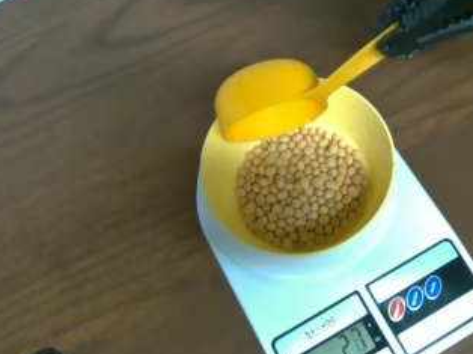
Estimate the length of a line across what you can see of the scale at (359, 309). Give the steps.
Real span ~ 15.1 cm
Edge pixels: (244, 311), (431, 201)
Span in pixels = sqrt((431 - 244)**2 + (311 - 201)**2) = 217 px
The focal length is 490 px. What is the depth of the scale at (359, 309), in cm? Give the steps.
Depth = focal length * real span / span in pixels = 490 * 15.1 / 217 = 34.1 cm
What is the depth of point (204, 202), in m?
0.322
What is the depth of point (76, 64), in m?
0.441
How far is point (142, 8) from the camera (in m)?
0.458
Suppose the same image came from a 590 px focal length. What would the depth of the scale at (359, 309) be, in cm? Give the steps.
Depth = focal length * real span / span in pixels = 590 * 15.1 / 217 = 41.1 cm
